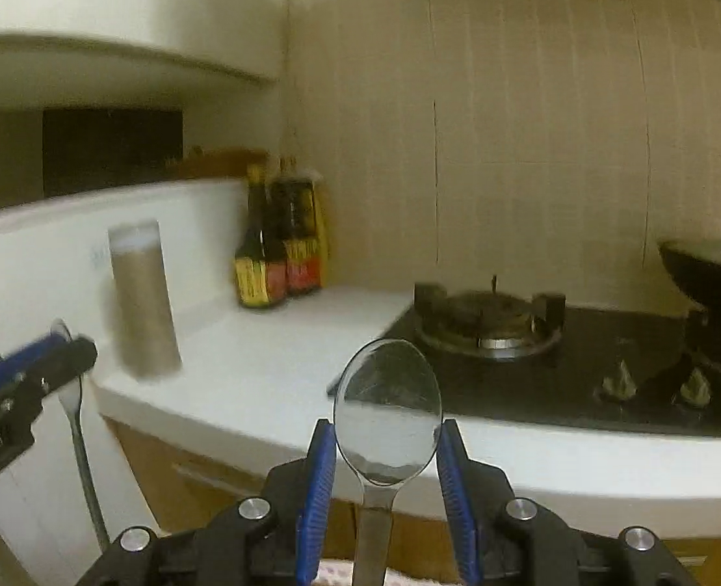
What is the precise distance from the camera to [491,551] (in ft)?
0.214

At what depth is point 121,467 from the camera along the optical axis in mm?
504

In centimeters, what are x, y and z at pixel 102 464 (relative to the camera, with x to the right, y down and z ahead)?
(-39.7, 24.3, 47.0)

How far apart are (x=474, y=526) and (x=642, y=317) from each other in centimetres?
71.0

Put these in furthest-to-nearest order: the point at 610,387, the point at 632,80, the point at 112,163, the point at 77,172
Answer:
the point at 112,163, the point at 77,172, the point at 632,80, the point at 610,387

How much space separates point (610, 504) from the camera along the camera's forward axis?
0.754 feet

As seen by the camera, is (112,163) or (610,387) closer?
(610,387)

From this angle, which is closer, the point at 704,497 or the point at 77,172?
the point at 704,497

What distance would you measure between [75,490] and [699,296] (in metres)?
0.943

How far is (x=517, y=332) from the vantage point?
1.691 ft

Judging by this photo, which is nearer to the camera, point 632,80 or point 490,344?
point 490,344

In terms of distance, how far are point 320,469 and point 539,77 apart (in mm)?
836

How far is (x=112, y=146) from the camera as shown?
0.795m

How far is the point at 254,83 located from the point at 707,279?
0.981 metres

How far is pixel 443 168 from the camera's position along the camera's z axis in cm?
79.3

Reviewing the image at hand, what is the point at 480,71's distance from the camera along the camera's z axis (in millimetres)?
710

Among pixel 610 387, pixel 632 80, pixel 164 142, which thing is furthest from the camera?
pixel 164 142

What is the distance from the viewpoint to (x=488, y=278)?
812 millimetres

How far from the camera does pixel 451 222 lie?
815 mm

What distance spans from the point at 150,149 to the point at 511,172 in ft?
2.903

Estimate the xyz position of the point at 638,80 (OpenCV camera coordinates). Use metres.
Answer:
(0.543, -0.456, 0.581)

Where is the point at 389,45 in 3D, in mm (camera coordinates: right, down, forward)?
(54, -551, 763)

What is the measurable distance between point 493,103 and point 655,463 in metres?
0.711
